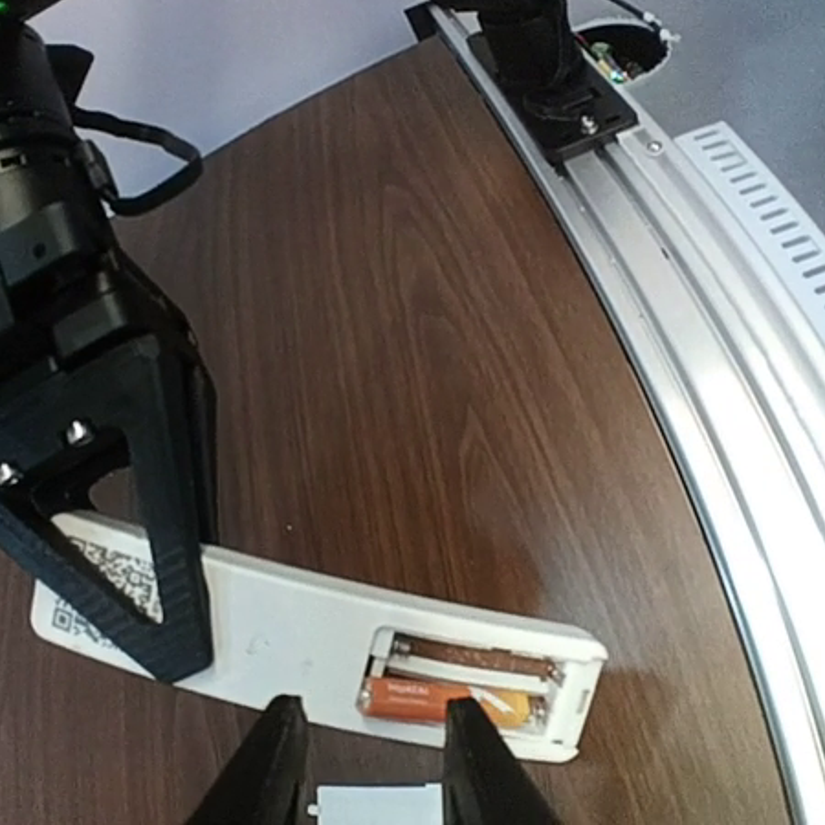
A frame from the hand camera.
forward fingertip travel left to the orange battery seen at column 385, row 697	31 millimetres
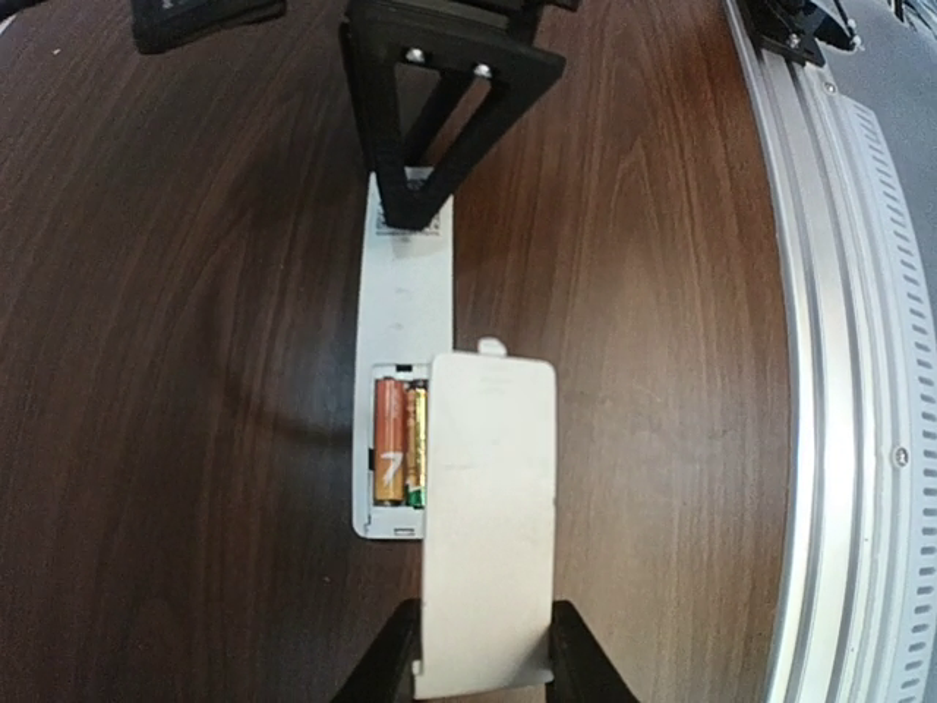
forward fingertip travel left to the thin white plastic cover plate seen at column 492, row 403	13 millimetres
